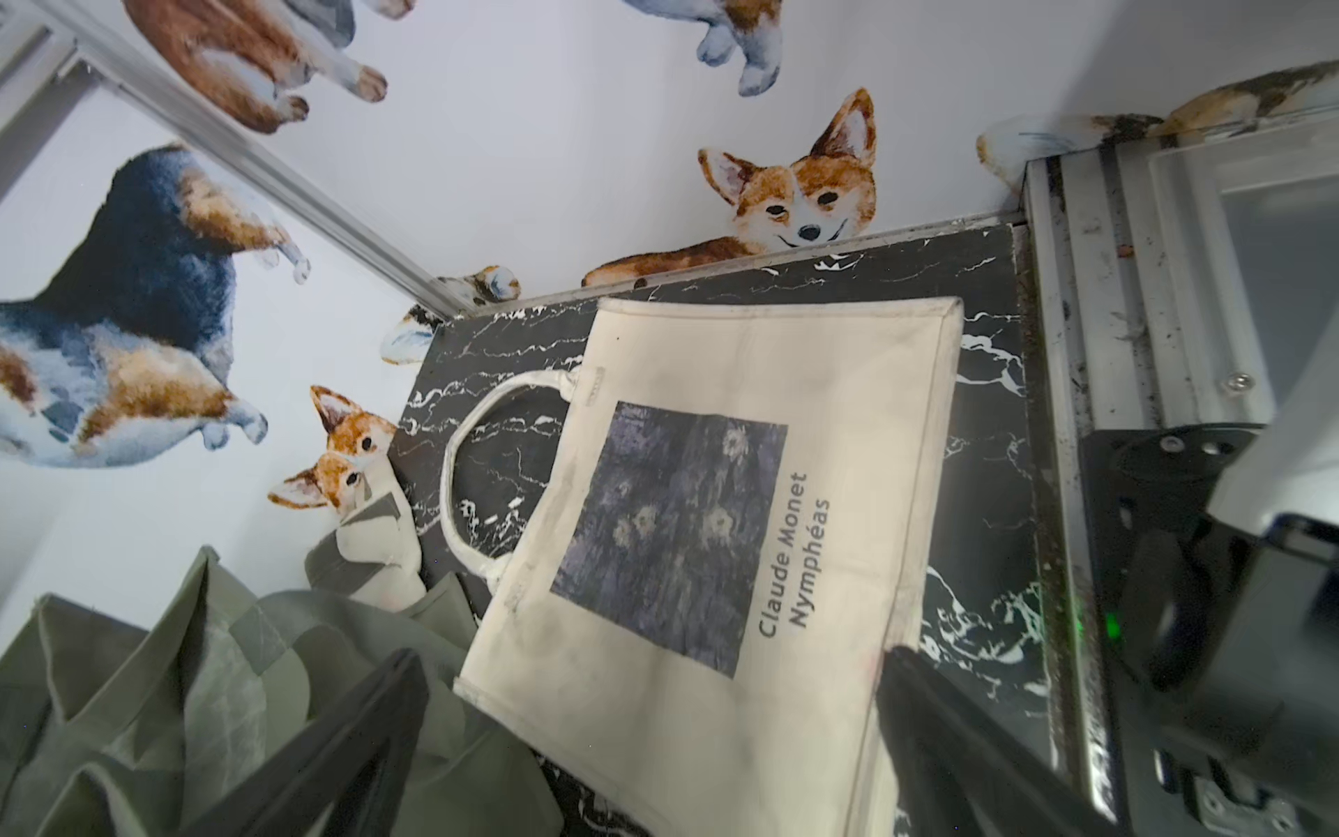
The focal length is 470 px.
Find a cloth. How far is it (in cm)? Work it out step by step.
Pixel: (690, 626)
Opposite edges: (526, 528), (923, 584)
Size in pixels = sqrt((923 - 526)**2 + (584 - 528)**2) = 401 px
Actual size ~ 31.4 cm
Distance = focal length * actual size / size in pixels = 470 * 31.4 / 401 = 36.8 cm
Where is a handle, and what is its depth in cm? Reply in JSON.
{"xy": [481, 565], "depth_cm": 43.0}
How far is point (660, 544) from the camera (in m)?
0.372
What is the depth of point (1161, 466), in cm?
25.2
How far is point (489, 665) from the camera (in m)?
0.380
